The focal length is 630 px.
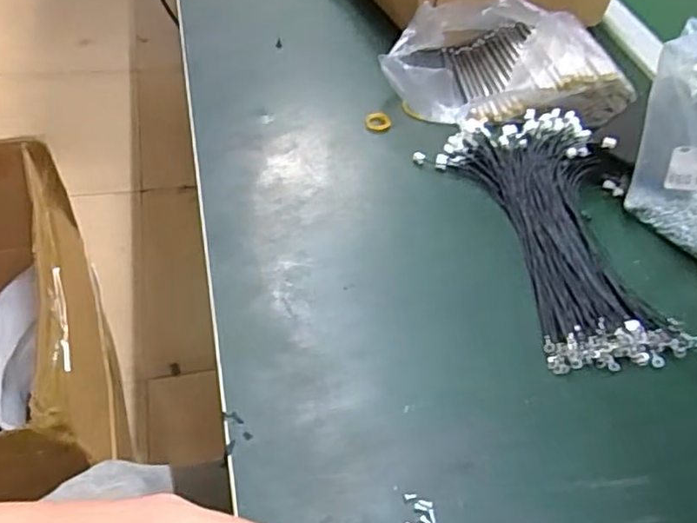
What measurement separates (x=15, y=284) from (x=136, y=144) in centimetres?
73.0

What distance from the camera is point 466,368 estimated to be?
0.34 m

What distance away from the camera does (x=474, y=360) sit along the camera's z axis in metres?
0.34

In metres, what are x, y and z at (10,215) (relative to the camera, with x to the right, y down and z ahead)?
(-0.450, -0.061, 0.822)

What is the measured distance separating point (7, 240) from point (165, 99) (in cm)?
85.6

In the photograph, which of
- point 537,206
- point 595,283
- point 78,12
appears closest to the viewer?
point 595,283

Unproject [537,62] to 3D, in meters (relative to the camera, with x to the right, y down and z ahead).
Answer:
(0.141, -0.148, 0.465)

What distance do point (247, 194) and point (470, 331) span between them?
6.56 inches

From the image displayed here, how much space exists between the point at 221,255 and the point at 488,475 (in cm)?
19.2

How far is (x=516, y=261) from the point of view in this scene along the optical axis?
1.264 feet

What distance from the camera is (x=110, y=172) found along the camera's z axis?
1429 millimetres

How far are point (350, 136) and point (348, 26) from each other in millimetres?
156

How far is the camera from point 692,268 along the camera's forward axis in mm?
408

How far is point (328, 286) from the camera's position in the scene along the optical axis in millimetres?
366

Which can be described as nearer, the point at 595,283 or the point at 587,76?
the point at 595,283

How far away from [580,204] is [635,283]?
0.07 metres

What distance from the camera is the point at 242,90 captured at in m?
0.48

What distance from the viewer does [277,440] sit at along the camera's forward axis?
0.996 feet

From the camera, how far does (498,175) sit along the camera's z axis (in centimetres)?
43.2

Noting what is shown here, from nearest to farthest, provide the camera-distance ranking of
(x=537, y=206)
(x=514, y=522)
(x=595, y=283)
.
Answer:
(x=514, y=522)
(x=595, y=283)
(x=537, y=206)

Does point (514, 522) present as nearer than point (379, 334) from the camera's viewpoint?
Yes

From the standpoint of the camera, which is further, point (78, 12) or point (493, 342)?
point (78, 12)

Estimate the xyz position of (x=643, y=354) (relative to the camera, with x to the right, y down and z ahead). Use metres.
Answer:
(0.163, 0.051, 0.350)
